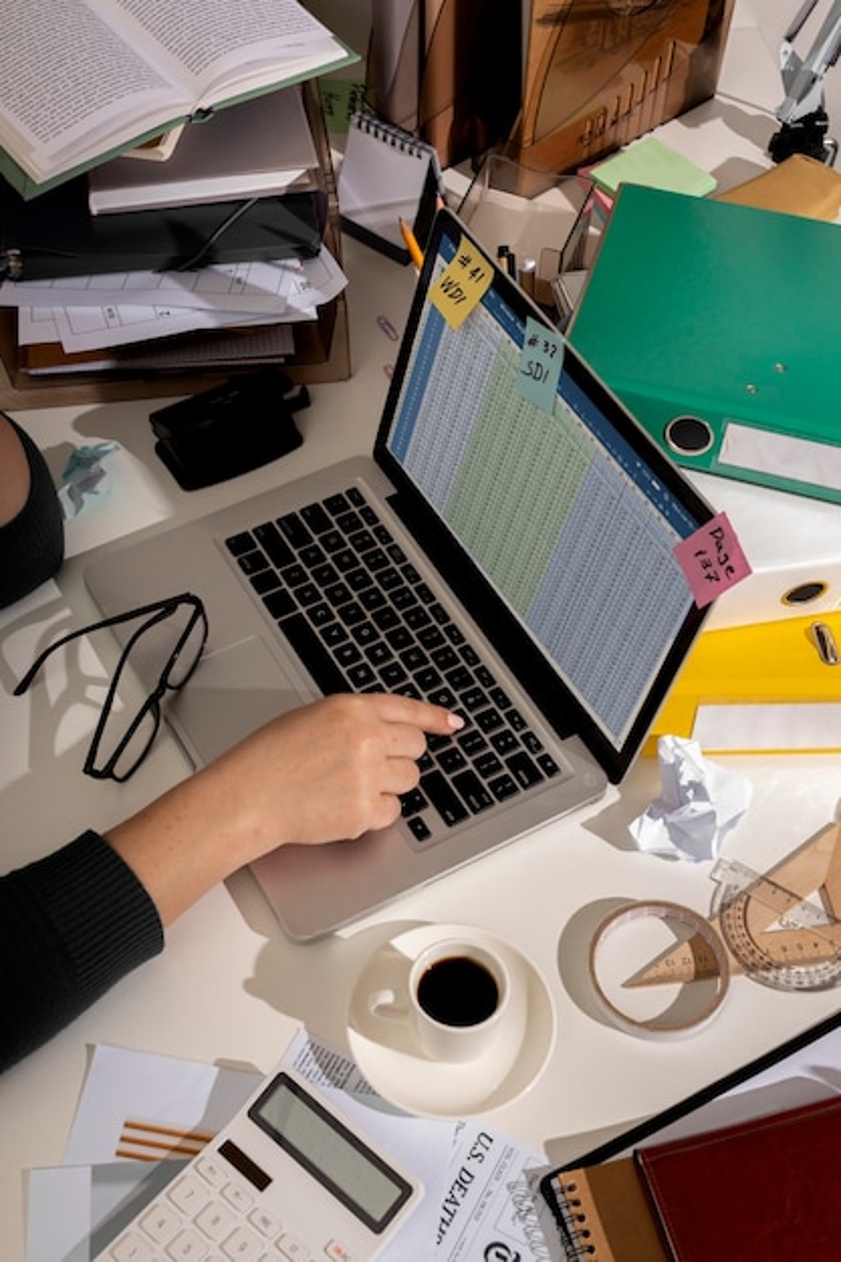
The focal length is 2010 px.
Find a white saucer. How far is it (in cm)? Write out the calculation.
Pixel: (432, 1075)
Opposite edges: (349, 1015), (547, 1059)
Size in the image = sqrt((547 - 349)^2 + (1059 - 1015)^2) = 203 px
True size: about 11.5 cm
Distance from the camera = focal length * true size / size in the image = 2010 * 11.5 / 203 = 113.9 cm
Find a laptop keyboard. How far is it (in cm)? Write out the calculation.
Pixel: (392, 648)
Opposite edges: (283, 519), (509, 797)
Size in the image = sqrt((509 - 283)^2 + (797 - 519)^2) = 358 px
True size: about 22.9 cm
Distance from the camera = focal length * true size / size in the image = 2010 * 22.9 / 358 = 128.6 cm
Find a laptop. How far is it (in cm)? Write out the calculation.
Pixel: (444, 597)
Opposite edges: (269, 900), (583, 367)
Size in the image = sqrt((583 - 269)^2 + (900 - 367)^2) = 619 px
True size: about 38.4 cm
Distance from the camera = focal length * true size / size in the image = 2010 * 38.4 / 619 = 124.7 cm
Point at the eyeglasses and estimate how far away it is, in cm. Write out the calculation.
Pixel: (152, 648)
Opposite edges: (87, 775), (184, 593)
Size in the image = sqrt((184 - 87)^2 + (775 - 593)^2) = 206 px
True size: about 13.1 cm
Distance from the camera = focal length * true size / size in the image = 2010 * 13.1 / 206 = 127.8 cm
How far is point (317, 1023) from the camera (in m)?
1.158
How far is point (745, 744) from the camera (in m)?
1.257
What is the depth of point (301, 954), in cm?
118.1
